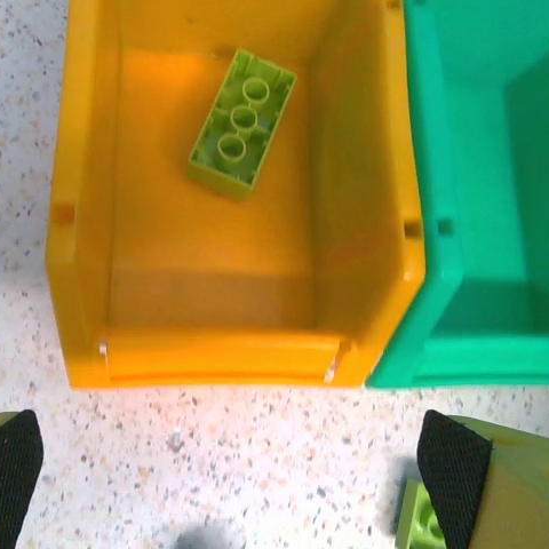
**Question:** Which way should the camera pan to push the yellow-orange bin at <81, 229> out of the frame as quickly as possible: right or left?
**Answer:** Right.

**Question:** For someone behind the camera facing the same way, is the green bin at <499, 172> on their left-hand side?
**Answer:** No.

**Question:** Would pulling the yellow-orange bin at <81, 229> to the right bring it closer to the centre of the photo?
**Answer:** Yes.

